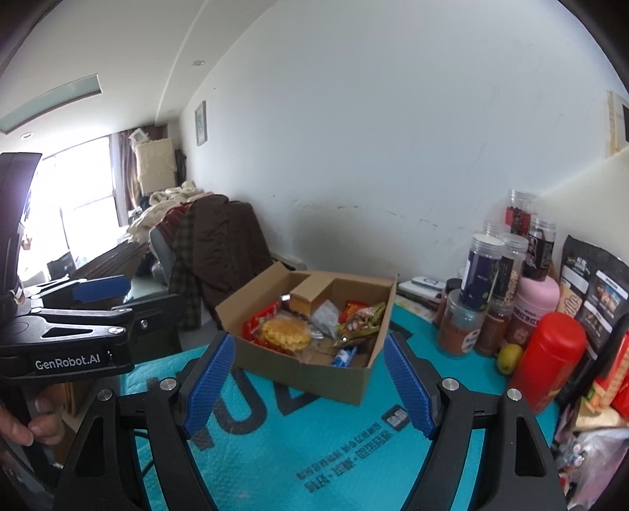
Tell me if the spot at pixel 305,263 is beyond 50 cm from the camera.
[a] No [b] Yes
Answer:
[b]
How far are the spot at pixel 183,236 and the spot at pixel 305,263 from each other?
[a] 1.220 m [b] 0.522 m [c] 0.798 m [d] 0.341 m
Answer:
[b]
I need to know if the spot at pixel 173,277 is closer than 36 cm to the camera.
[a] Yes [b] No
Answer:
[b]
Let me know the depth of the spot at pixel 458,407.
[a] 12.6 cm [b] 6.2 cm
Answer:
[b]
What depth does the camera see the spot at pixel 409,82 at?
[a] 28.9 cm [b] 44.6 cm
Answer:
[b]
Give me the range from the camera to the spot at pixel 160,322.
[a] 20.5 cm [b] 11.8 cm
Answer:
[b]
